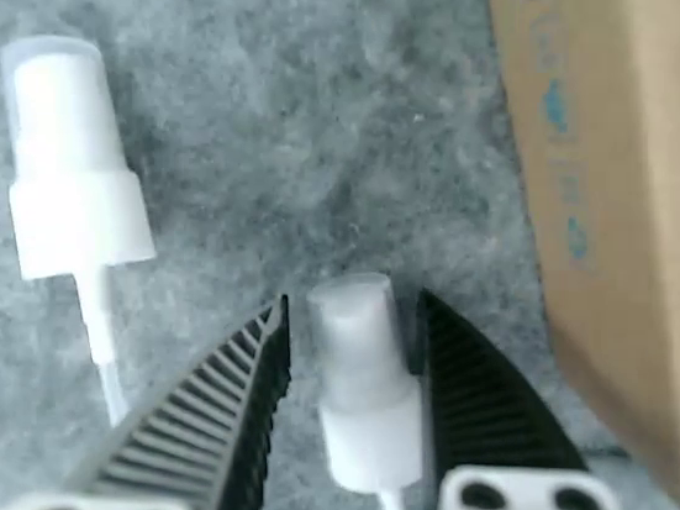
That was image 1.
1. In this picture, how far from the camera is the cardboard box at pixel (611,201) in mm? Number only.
80
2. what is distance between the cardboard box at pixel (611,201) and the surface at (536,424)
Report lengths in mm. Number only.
38
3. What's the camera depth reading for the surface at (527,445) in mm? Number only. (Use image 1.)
87
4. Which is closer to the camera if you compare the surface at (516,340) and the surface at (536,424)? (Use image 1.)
surface at (536,424)
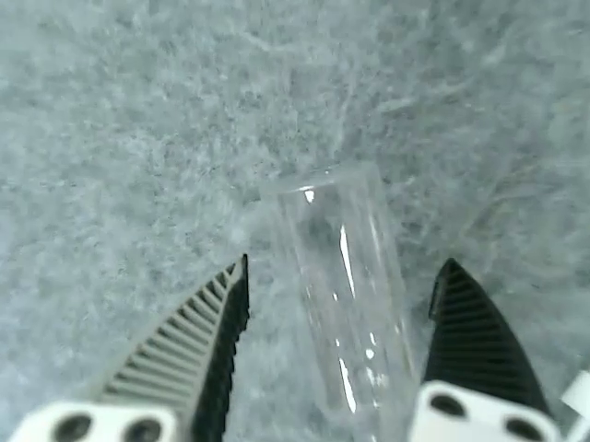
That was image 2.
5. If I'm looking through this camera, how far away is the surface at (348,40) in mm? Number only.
167
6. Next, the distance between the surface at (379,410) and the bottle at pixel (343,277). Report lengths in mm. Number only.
59
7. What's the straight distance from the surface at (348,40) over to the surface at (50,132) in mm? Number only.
123
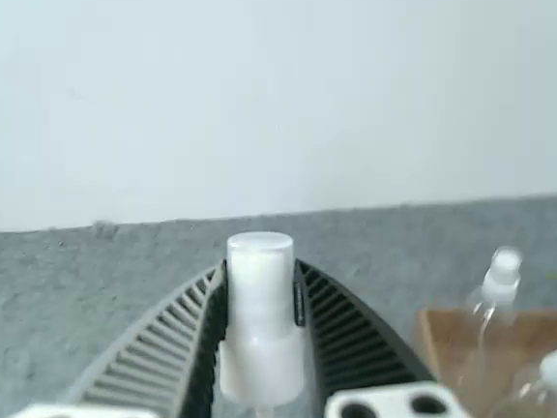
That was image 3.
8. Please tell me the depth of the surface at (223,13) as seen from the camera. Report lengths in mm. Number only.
459
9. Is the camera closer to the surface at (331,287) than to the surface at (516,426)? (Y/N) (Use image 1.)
N
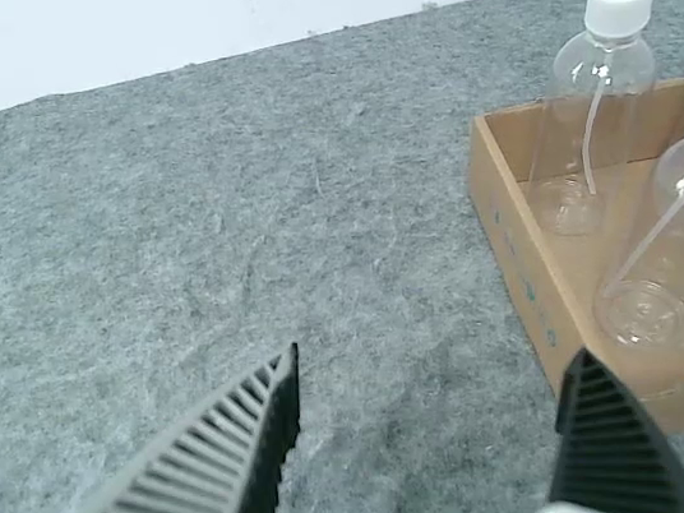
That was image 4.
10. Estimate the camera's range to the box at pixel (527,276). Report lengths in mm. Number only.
243
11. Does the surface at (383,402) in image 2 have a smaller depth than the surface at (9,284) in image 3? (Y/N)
Y
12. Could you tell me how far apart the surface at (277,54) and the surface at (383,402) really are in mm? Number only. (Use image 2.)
149
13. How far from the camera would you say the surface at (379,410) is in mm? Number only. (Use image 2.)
176
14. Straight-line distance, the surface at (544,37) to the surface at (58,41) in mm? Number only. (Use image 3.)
543
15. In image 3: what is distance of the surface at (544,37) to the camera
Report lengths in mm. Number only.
499
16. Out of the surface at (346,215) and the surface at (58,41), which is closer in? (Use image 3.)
surface at (58,41)
